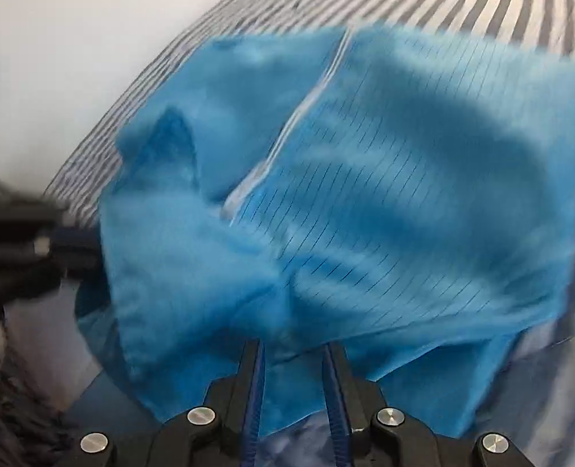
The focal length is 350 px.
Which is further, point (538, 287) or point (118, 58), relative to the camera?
point (118, 58)

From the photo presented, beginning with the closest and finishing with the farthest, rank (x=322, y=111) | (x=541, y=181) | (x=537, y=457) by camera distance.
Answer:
(x=537, y=457), (x=541, y=181), (x=322, y=111)

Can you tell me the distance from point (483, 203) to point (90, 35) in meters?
0.581

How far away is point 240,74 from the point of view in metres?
0.254

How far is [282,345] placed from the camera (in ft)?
0.503

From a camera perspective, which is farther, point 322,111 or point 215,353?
point 322,111

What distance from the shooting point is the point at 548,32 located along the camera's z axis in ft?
0.678

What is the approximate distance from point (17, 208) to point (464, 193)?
0.698 ft

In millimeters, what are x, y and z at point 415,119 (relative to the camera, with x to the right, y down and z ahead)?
(69, -62, 173)

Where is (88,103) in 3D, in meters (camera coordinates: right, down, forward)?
(-0.322, -0.214, 0.468)

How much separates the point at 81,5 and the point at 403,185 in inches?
22.23

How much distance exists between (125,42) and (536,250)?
1.989 feet

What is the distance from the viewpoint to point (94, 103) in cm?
47.7

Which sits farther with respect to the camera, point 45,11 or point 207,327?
point 45,11

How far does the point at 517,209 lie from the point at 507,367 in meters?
0.070

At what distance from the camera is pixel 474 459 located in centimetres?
6.5

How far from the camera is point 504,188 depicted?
139 mm

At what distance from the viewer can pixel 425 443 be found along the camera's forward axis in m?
0.069

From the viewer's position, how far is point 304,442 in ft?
0.470

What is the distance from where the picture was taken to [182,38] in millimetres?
501

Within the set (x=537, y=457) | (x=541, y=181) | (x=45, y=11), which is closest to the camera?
(x=537, y=457)

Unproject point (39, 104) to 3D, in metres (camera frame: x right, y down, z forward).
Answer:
(-0.387, -0.206, 0.413)

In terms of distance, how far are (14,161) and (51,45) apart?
0.192 meters
